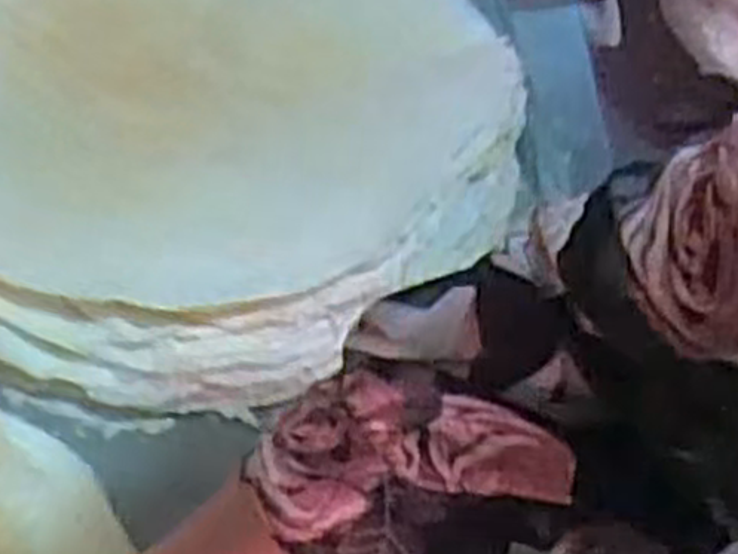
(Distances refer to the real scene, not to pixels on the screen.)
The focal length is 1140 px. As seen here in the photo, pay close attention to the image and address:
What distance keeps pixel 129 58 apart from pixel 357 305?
0.243 m

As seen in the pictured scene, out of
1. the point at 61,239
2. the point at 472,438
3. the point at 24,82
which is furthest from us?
the point at 24,82

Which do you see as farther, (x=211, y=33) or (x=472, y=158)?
(x=211, y=33)

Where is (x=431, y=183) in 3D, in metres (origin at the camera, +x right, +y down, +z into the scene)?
(0.029, -0.046, 0.571)

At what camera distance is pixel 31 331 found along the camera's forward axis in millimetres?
538

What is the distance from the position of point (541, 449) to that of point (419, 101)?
0.923 ft

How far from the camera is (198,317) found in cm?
53.3

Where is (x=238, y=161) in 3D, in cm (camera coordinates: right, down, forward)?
(-7.1, -6.2, 61.2)

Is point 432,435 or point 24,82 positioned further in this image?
point 24,82

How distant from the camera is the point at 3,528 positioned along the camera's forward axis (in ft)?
1.592

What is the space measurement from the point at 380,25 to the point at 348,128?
9.5cm

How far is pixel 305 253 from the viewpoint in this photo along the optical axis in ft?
1.784

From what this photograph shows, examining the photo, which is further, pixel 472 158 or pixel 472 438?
pixel 472 158

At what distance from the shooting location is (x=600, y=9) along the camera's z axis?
3.237 feet

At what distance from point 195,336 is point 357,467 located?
18.2 cm

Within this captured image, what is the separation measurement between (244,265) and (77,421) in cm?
12.5

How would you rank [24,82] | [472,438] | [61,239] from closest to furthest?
[472,438]
[61,239]
[24,82]

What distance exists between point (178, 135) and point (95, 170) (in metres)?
0.055

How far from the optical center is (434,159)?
1.890 feet

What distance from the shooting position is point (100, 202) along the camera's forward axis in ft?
1.950

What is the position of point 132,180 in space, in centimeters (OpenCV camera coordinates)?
(-12.8, -5.2, 61.0)

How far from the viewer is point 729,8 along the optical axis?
5.227ft

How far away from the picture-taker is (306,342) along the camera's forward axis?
0.554 m
